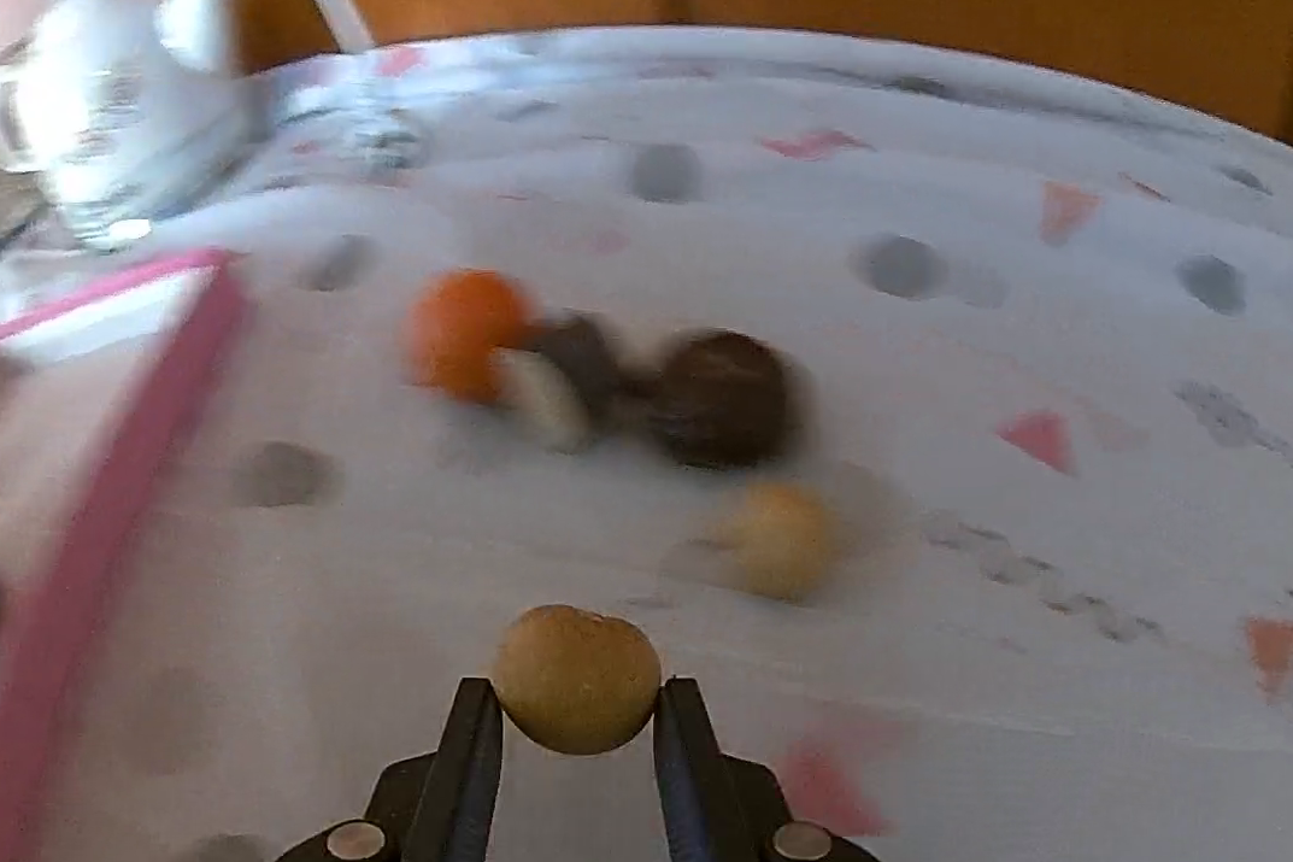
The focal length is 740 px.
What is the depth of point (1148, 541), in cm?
15.5
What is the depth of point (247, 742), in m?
0.158
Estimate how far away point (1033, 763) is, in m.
0.129
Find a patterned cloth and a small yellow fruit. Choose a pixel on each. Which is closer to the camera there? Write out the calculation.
Patterned cloth: pixel (1183, 446), depth ≈ 17.0 cm
Small yellow fruit: pixel (575, 680), depth ≈ 10.9 cm
Depths: 10.9 < 17.0
Answer: small yellow fruit
